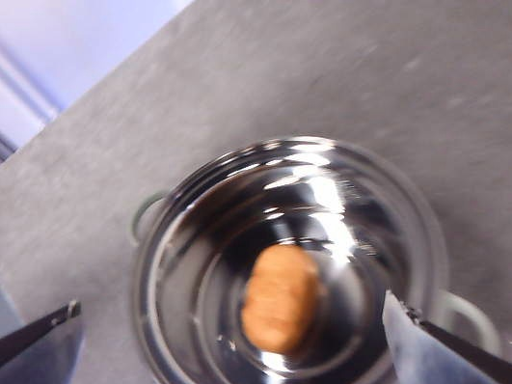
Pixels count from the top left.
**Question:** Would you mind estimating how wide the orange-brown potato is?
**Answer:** 6.2 cm.

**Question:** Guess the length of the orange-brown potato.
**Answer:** 9.0 cm.

